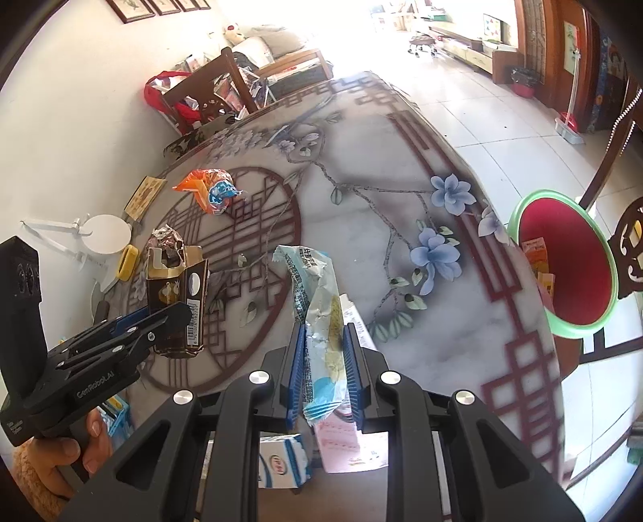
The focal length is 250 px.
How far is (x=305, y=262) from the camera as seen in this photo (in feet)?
0.426

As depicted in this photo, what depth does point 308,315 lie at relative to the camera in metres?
0.116

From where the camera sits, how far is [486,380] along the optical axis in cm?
17.1

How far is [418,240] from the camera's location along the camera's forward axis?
25.2 centimetres

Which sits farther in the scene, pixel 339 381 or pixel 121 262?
pixel 121 262

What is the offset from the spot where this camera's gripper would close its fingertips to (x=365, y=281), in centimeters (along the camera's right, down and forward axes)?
(4.4, -2.6, 12.6)

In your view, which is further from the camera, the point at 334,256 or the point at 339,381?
the point at 334,256

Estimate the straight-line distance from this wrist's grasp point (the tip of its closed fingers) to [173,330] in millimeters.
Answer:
102

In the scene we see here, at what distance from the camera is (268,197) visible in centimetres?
36.9

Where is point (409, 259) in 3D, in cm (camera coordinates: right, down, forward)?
(9.1, -1.1, 24.8)

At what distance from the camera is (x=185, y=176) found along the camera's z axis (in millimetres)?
543

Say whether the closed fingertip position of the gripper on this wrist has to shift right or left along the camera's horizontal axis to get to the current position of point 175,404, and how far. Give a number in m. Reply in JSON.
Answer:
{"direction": "left", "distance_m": 0.045}

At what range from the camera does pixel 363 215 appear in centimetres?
29.1

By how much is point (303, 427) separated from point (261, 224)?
10.67 inches

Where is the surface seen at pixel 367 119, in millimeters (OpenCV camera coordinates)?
(81, -271, 376)

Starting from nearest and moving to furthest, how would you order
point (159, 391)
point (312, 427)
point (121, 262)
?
1. point (312, 427)
2. point (159, 391)
3. point (121, 262)

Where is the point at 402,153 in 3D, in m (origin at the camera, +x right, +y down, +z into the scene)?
(0.116, -0.167, 0.312)

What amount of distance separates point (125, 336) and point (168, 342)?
0.057 metres

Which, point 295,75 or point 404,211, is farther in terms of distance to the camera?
point 295,75

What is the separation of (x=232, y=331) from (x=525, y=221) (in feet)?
1.477

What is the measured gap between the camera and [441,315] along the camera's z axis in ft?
0.698

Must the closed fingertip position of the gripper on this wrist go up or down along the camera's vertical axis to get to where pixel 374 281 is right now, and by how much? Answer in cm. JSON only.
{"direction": "up", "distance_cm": 2.5}

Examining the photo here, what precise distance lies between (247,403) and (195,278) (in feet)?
0.456

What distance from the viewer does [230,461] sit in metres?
0.041

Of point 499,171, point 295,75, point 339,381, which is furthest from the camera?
point 295,75

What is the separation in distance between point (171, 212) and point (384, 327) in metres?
0.520

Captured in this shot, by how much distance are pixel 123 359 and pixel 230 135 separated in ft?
2.054
